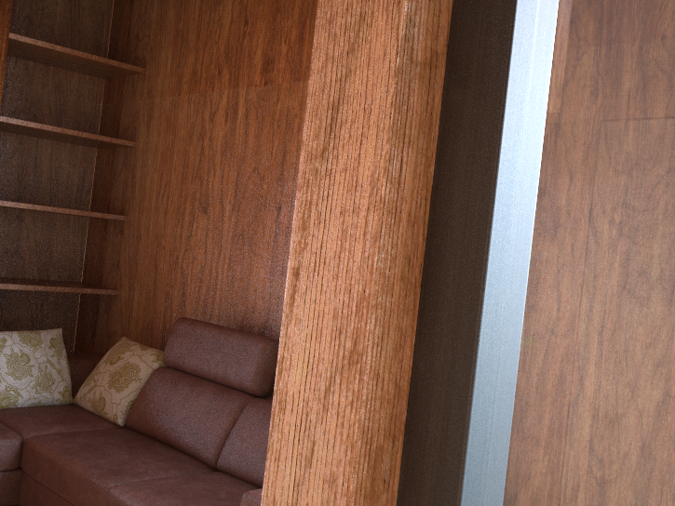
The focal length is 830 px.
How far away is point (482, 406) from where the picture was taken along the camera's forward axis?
2.03 feet

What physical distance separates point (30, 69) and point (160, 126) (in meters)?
0.80

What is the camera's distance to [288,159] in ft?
10.8

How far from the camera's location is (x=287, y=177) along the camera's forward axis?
10.8 feet

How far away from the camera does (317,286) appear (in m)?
0.66

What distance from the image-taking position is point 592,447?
57cm

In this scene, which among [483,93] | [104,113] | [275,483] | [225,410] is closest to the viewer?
[483,93]

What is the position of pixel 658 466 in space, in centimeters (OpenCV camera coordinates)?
(21, 14, 53)

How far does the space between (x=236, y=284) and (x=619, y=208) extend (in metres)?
2.97

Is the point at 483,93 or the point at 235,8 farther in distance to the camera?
the point at 235,8

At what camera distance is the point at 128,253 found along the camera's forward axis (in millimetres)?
4138

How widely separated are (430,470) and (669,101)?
1.03 feet

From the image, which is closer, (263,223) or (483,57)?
(483,57)

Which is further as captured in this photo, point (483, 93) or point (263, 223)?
point (263, 223)

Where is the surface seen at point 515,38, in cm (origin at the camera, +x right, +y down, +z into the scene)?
(13, -16, 61)

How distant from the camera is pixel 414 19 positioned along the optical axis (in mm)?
625

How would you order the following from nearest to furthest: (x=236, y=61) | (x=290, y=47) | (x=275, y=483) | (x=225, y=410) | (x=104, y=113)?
(x=275, y=483), (x=225, y=410), (x=290, y=47), (x=236, y=61), (x=104, y=113)

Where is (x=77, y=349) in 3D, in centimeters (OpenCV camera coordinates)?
(-140, 52, 444)

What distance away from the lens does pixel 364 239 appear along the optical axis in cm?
62

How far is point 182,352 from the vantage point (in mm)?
3286

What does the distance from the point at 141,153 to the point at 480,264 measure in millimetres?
3708

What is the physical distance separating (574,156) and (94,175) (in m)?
4.16

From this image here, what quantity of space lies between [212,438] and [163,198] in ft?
4.75
